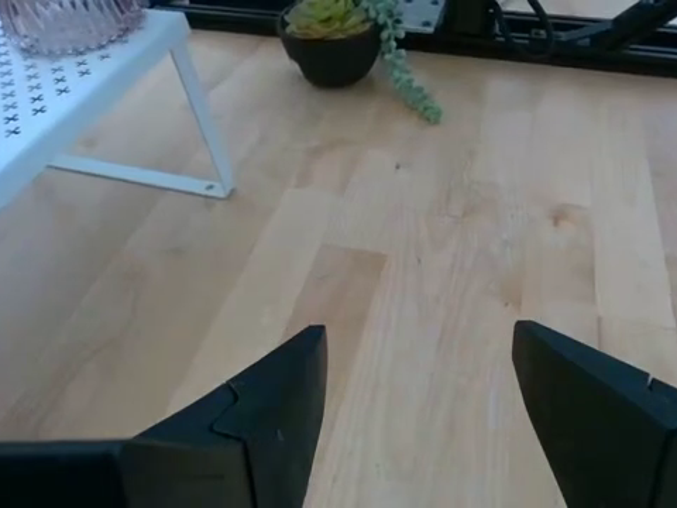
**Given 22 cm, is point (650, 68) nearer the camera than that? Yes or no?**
no

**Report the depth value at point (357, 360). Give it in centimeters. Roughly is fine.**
about 27 cm

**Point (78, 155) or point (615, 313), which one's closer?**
point (615, 313)

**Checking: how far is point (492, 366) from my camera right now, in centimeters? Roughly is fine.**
about 26 cm

